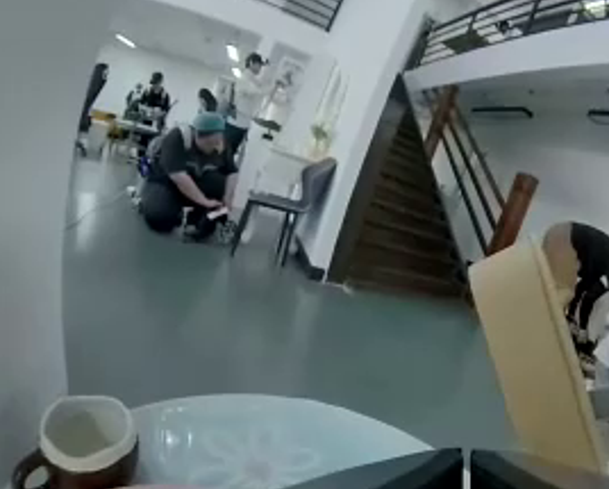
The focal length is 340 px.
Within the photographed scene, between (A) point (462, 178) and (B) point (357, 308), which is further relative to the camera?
(A) point (462, 178)

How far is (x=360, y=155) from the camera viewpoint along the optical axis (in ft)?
7.404

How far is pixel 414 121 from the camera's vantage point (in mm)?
4701

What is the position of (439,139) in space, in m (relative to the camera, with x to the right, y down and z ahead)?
(1.684, -1.441, 4.279)

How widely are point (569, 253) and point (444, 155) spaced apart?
2.688 m

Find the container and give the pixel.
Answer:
(539, 362)

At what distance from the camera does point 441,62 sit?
4.522 meters

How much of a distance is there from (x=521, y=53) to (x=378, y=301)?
117.48 inches

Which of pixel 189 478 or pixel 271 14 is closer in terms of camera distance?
pixel 189 478

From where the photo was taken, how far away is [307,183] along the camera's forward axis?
2.594 metres

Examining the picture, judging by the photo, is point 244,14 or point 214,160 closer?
point 214,160

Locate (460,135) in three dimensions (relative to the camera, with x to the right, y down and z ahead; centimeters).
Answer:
(185.8, -145.4, 400.6)

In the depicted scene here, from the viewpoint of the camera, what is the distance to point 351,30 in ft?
11.267

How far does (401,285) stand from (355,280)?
413mm

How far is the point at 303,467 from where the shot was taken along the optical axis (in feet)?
1.298

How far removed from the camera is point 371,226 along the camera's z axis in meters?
3.096

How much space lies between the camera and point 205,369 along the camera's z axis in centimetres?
129.1

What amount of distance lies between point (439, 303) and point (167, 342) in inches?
80.06
